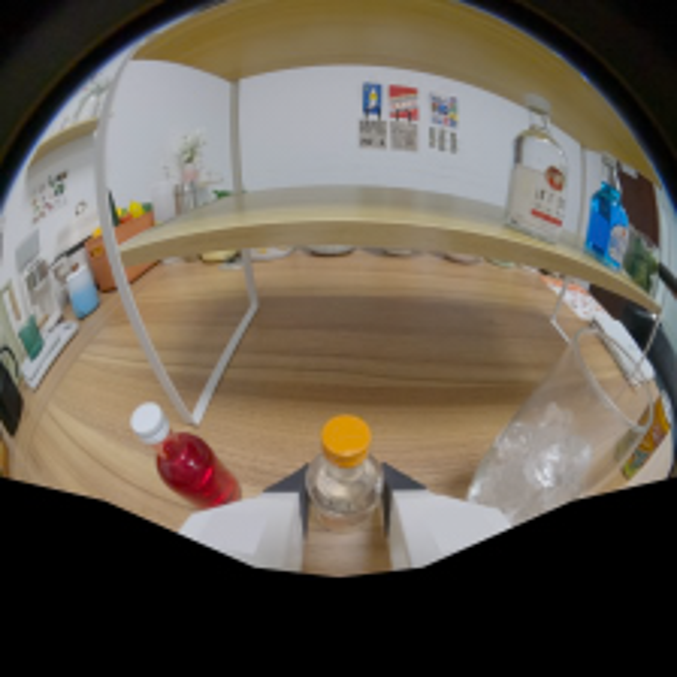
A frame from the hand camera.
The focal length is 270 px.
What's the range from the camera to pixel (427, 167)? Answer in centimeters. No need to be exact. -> about 147 cm
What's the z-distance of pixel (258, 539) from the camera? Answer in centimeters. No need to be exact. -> about 6 cm
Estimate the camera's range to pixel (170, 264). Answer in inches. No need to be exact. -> about 21 in
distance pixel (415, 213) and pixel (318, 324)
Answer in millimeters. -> about 217 mm
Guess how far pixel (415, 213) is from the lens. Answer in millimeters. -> about 114 mm
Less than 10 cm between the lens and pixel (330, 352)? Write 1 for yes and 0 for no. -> 0
